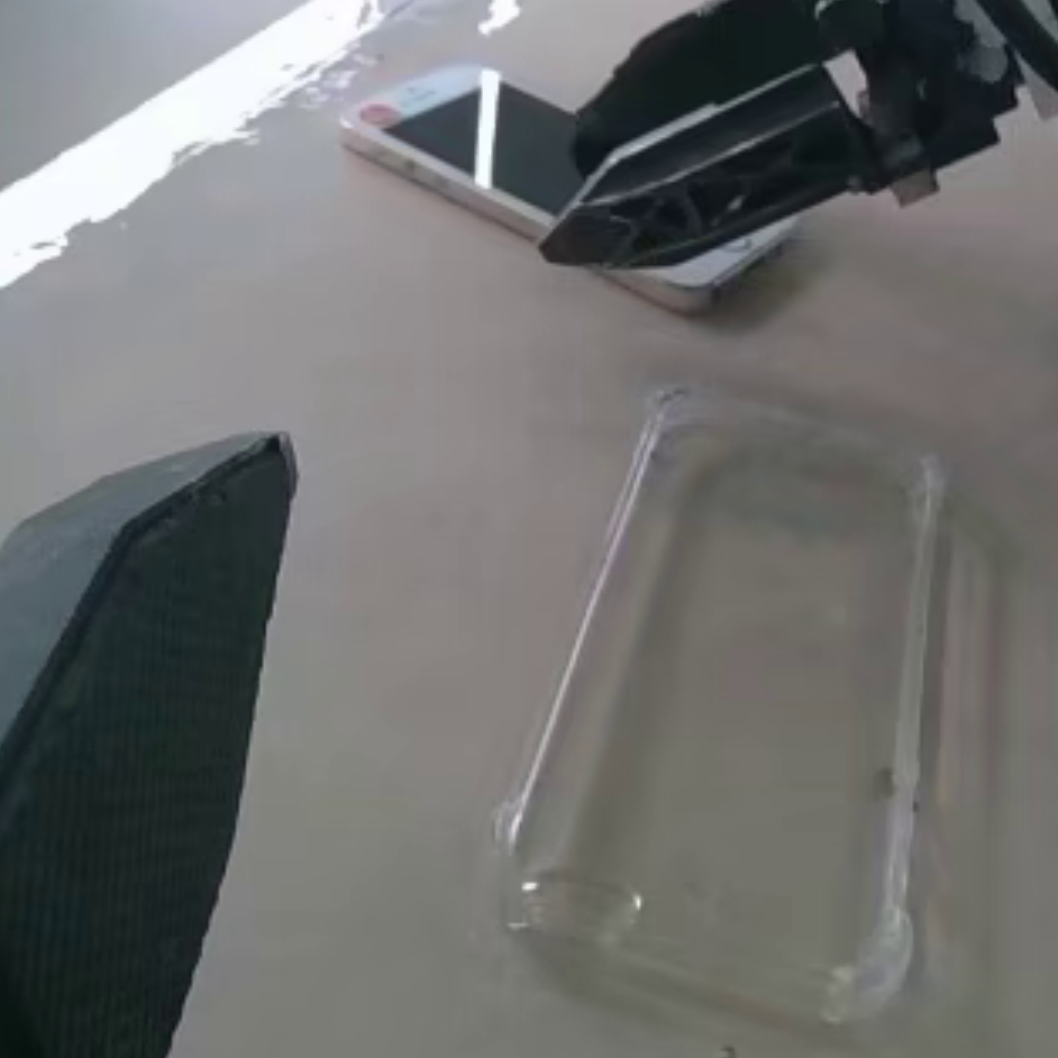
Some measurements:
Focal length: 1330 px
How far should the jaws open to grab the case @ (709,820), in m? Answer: ~0.058 meters.
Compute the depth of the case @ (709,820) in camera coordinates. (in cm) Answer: ~19.8 centimeters.
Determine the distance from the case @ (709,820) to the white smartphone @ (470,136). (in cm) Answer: ~20.2 centimeters.
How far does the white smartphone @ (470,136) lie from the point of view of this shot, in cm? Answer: ~34.2 centimeters.
